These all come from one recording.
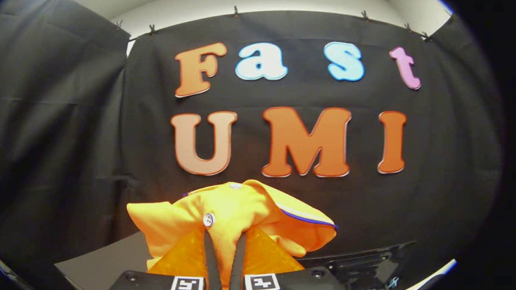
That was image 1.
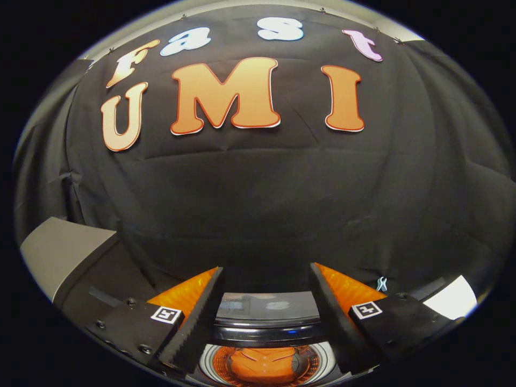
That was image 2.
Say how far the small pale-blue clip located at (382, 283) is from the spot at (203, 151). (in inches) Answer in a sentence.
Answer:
They're about 48 in apart.
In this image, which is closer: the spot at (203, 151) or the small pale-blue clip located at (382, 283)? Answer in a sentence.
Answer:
The spot at (203, 151) is closest.
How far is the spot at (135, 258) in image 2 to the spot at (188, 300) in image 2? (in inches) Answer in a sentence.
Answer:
The distance is about 36 in.
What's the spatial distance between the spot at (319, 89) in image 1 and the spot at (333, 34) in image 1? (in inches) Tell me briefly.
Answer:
About 16 in.
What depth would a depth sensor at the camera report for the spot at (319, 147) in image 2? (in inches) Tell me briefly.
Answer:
21 in, roughly.
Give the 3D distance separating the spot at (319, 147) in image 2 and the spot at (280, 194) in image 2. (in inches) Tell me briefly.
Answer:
~9 in
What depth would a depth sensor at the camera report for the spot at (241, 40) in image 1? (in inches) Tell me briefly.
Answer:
33 in.
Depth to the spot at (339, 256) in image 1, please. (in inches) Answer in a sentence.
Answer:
The spot at (339, 256) in image 1 sits about 28 in away.
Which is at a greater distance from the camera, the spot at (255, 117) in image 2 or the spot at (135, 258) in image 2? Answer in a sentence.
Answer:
The spot at (135, 258) in image 2 is deeper.
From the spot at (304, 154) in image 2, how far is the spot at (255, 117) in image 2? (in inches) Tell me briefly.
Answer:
Around 8 in, point to point.
